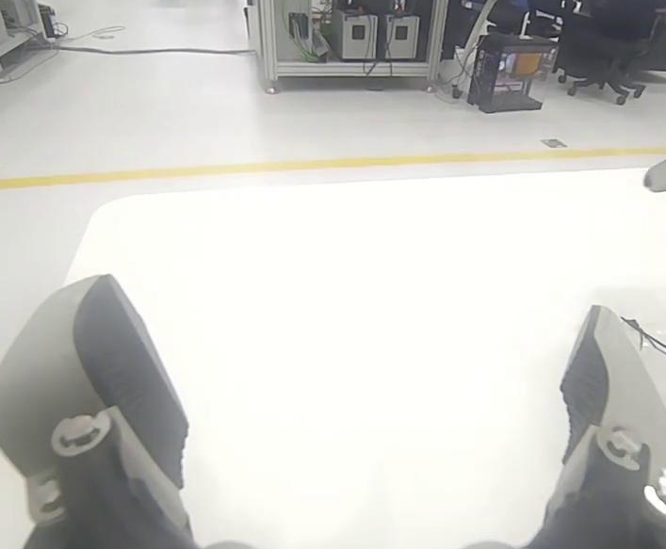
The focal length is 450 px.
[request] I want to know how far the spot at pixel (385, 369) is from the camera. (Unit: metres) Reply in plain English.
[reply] The depth of the spot at pixel (385, 369) is 0.38m.
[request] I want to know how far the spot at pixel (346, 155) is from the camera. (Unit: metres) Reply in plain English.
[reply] The depth of the spot at pixel (346, 155) is 2.44m.
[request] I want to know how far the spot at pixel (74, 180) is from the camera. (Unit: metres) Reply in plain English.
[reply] The depth of the spot at pixel (74, 180) is 2.09m.
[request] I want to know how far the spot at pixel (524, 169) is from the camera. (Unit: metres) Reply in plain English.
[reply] The depth of the spot at pixel (524, 169) is 2.37m.
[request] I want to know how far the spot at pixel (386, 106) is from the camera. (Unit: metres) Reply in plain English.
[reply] The depth of the spot at pixel (386, 106) is 3.16m.
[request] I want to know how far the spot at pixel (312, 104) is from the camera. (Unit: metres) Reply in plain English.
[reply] The depth of the spot at pixel (312, 104) is 3.10m.
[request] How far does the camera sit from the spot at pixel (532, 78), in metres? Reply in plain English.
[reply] The distance from the camera to the spot at pixel (532, 78) is 3.29m.
